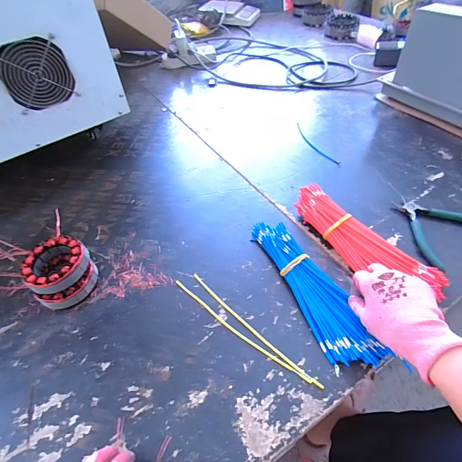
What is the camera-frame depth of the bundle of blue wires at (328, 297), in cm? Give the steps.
Edges: (261, 222), (373, 366)
Physical size across the view: about 25.9 cm
Size in pixels = sqrt((373 - 261)^2 + (366 - 222)^2) = 182 px
Focal length: about 310 px
Distance = focal length * physical size / size in pixels = 310 * 25.9 / 182 = 44.1 cm
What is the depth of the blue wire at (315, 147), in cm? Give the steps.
Edges: (296, 124), (339, 165)
Physical size across the view: about 13.1 cm
Size in pixels = sqrt((339 - 296)^2 + (165 - 124)^2) = 59 px
Distance = focal length * physical size / size in pixels = 310 * 13.1 / 59 = 68.8 cm
